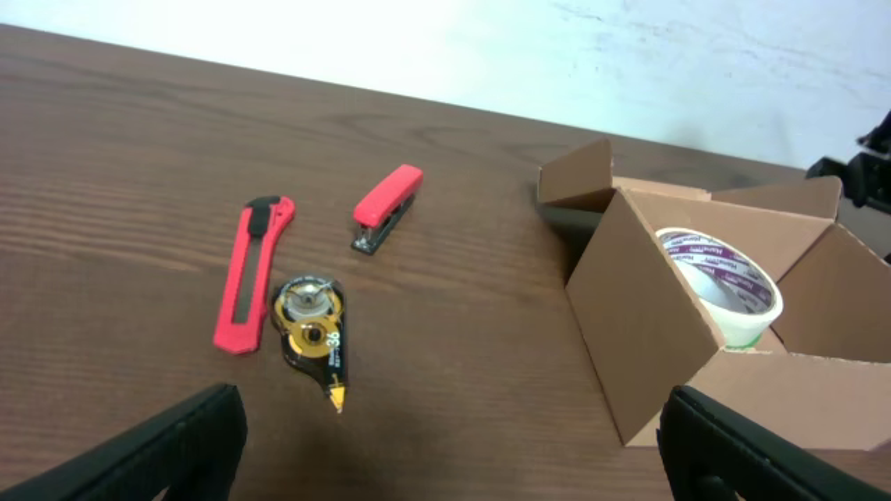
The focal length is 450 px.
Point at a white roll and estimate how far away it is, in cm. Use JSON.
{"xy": [734, 287], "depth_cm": 31.4}
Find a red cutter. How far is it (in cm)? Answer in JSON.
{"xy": [267, 215], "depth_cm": 34.3}
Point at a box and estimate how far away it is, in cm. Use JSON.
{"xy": [805, 383], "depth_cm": 23.8}
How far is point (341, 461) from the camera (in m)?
0.230
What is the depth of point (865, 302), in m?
0.314
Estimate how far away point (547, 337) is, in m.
0.325
